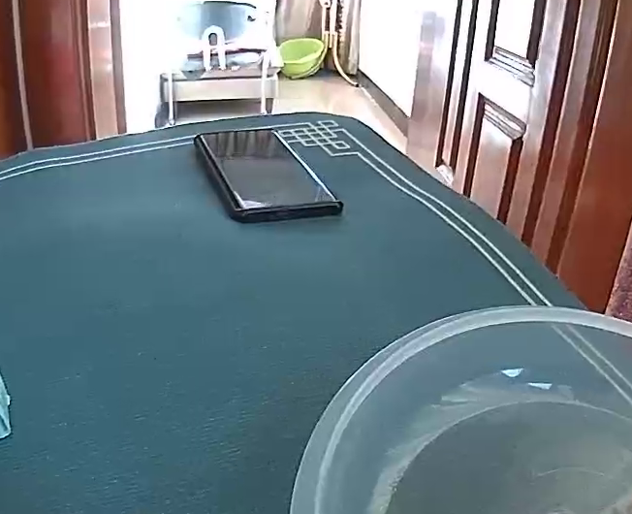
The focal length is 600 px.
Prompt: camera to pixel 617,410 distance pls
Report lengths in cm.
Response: 24 cm

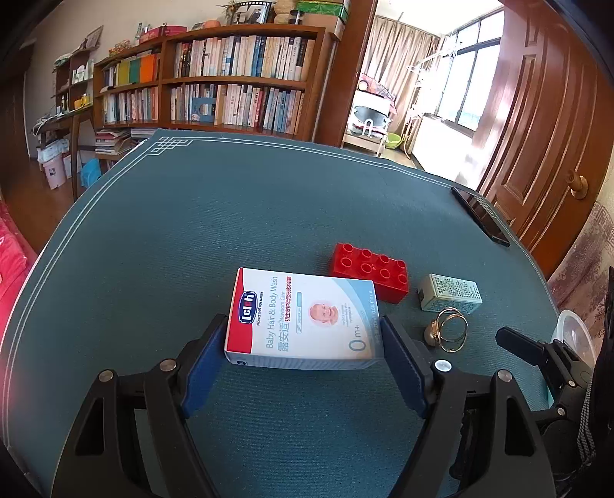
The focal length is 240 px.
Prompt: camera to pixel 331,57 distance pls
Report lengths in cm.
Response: 78 cm

